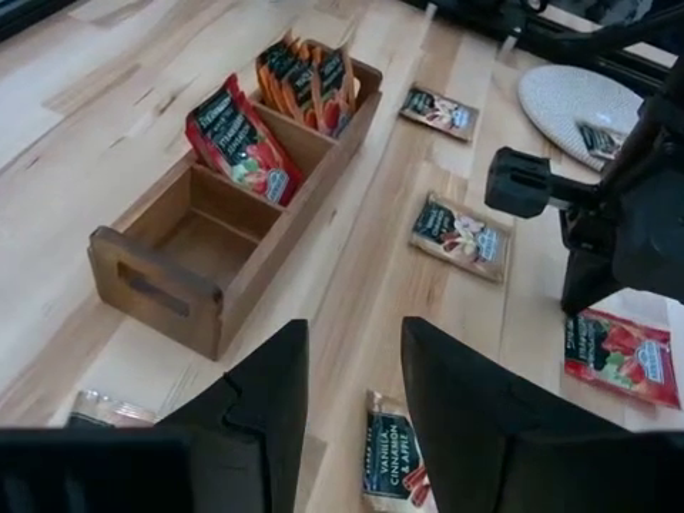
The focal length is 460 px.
- I want the one farther from the camera, point (93, 280) or point (284, 157).
(A) point (93, 280)
(B) point (284, 157)
- (B) point (284, 157)
- Which would the camera see as farther away: point (368, 348) or point (166, 164)?
(A) point (166, 164)
(B) point (368, 348)
- (A) point (166, 164)
